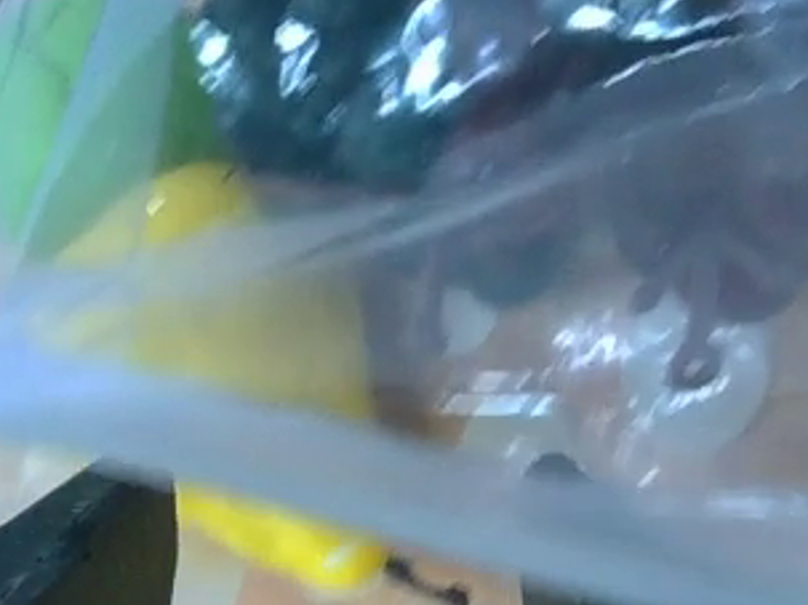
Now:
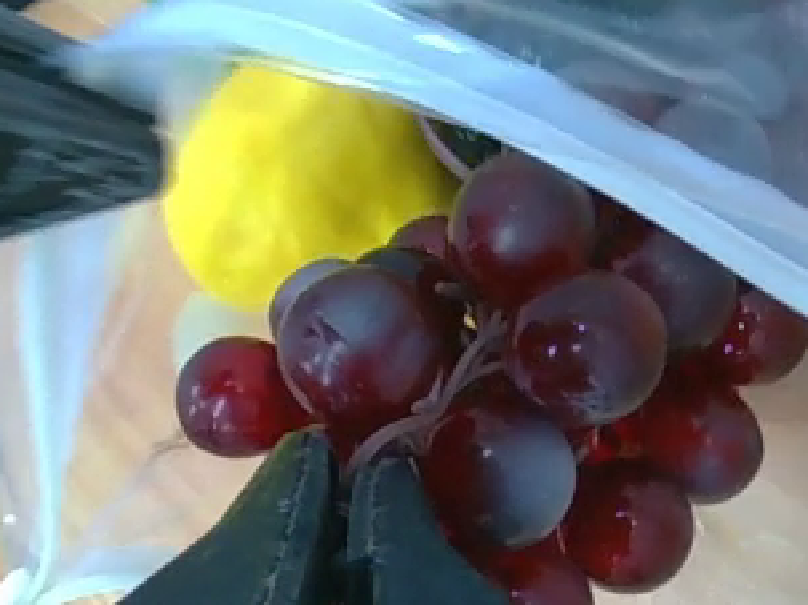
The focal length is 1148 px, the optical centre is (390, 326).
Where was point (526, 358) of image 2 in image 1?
moved
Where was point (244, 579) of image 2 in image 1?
on the gripper
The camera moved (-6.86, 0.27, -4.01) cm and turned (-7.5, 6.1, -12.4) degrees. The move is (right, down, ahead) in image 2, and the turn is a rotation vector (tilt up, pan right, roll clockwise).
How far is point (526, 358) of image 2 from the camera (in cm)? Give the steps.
Same point in image 1: it moved, so can't triangulate
Depth by eye ≈ 14.5 cm
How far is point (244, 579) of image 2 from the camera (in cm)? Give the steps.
Same point in image 1: it moves with the camera, so can't triangulate
Depth by eye ≈ 9.6 cm
